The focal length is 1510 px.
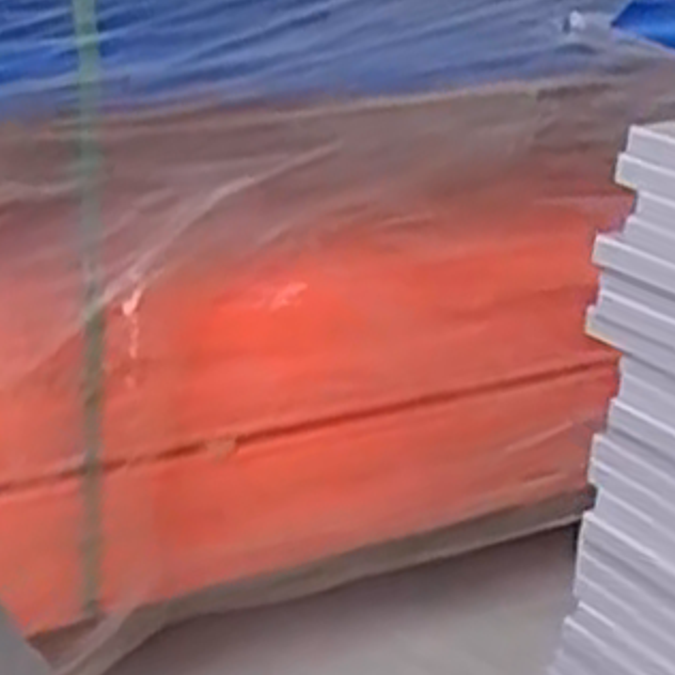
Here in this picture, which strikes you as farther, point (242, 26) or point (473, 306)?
point (473, 306)

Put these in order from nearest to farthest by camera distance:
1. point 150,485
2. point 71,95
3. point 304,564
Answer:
point 71,95 < point 150,485 < point 304,564

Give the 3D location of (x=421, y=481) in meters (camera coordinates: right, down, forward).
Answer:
(0.077, 0.131, 1.367)

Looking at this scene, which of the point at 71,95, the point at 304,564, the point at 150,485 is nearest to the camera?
the point at 71,95

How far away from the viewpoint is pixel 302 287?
1.216 m

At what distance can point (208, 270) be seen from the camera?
1.165m

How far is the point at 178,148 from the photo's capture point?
1.089 m

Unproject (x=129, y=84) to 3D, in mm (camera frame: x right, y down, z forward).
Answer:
(-145, -176, 1063)

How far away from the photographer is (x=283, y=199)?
1.174 metres

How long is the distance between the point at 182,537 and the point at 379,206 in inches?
12.26

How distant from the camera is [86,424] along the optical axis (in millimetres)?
1100

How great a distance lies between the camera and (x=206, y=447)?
1199 millimetres

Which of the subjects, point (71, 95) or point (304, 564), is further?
point (304, 564)

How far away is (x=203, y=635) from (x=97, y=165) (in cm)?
44.5

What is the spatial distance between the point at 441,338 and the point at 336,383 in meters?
0.116

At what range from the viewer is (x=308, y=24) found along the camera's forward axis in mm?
1126

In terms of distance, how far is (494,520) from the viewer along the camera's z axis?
1.402m

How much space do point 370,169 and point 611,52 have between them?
23.3cm

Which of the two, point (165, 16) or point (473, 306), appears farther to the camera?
point (473, 306)

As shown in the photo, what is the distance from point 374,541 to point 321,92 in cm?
42.1

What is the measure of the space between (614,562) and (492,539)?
2.351 feet

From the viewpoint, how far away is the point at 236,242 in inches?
46.01

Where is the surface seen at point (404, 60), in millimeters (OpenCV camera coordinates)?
(53, -216, 1202)
